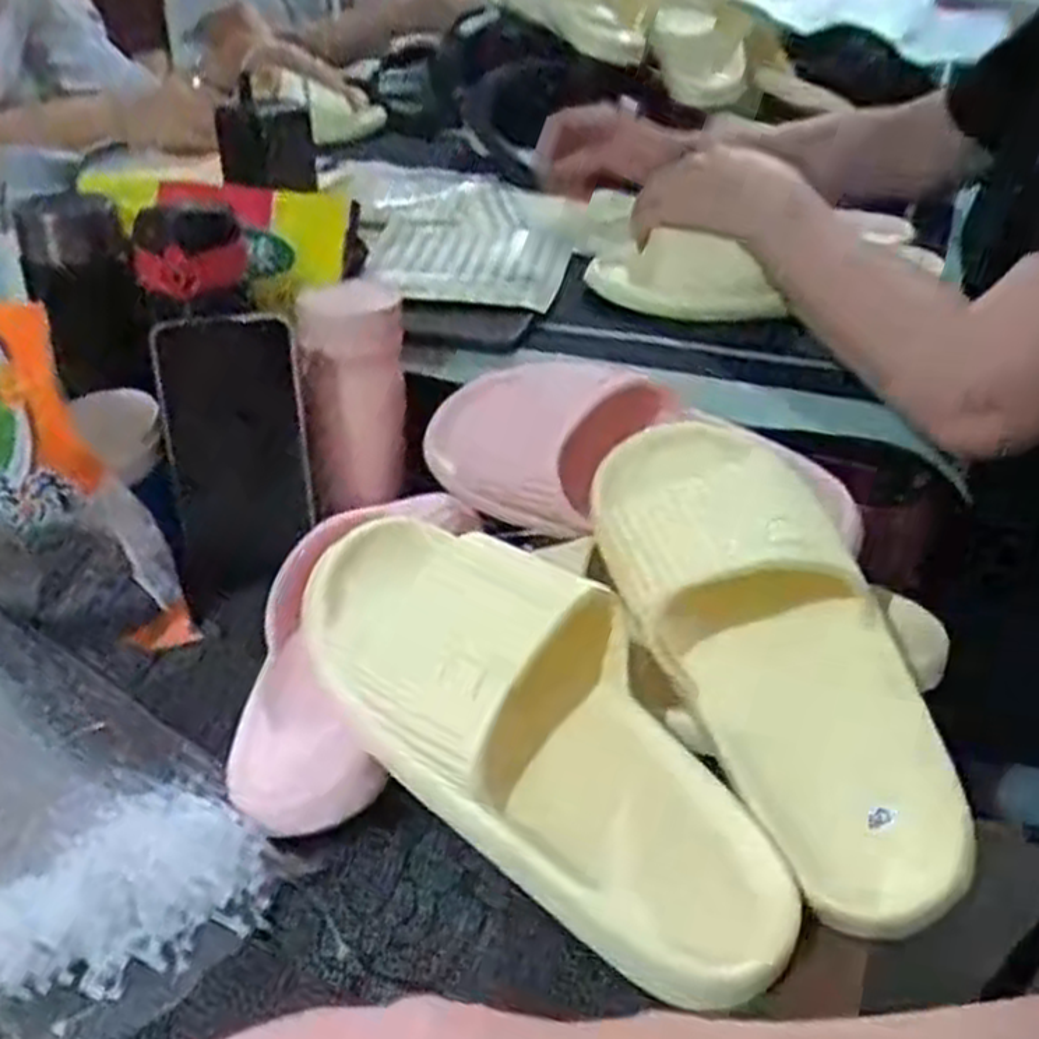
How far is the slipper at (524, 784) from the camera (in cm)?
44.9
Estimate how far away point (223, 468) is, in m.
0.626
